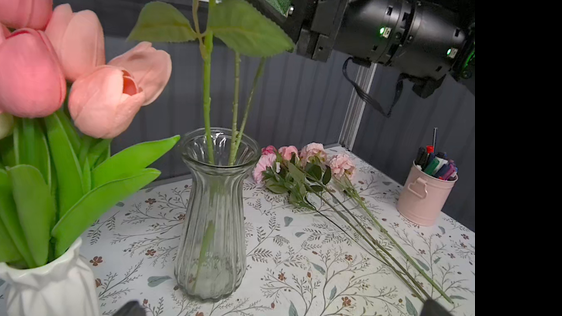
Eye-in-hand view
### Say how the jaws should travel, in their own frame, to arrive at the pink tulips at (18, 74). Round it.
13cm to the left, 6cm up and 8cm forward

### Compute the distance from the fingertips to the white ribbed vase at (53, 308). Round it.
22cm

